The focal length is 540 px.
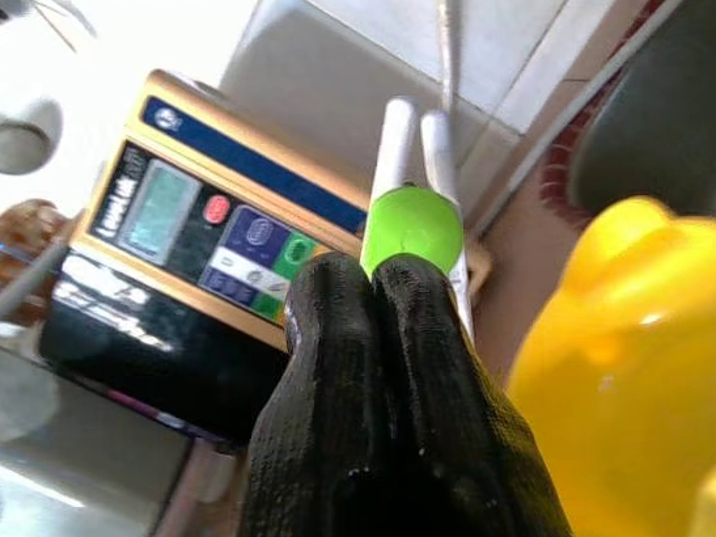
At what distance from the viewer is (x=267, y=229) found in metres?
0.37

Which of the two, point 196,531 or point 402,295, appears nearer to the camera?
point 402,295

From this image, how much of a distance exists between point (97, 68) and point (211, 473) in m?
0.39

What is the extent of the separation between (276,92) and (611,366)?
403mm

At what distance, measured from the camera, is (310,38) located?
49.1 cm

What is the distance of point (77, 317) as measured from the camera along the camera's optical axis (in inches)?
15.33

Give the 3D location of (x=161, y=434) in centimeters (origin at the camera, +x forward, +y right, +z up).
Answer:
(40.6, -15.4, -13.0)

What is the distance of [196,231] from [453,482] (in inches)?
13.25

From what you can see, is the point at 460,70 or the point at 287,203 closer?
the point at 287,203

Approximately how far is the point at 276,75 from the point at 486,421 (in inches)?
19.35

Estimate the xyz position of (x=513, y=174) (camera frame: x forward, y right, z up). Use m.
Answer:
(0.461, 0.134, 0.081)

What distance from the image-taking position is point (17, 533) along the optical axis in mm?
351

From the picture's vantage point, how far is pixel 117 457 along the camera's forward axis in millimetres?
371

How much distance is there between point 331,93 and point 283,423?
0.48 metres

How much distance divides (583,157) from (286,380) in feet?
1.35

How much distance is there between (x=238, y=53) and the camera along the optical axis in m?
0.50

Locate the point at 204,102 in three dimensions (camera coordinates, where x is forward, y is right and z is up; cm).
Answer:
(35.2, -10.3, 11.1)

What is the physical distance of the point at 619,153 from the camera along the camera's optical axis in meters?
0.42

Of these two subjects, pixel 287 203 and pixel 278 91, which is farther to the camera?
pixel 278 91

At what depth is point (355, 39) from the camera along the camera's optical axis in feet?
1.61

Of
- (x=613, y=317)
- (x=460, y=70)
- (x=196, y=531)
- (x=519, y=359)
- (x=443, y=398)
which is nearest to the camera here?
(x=443, y=398)

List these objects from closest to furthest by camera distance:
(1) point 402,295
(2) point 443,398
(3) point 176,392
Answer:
(2) point 443,398, (1) point 402,295, (3) point 176,392

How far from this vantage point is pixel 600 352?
0.21m
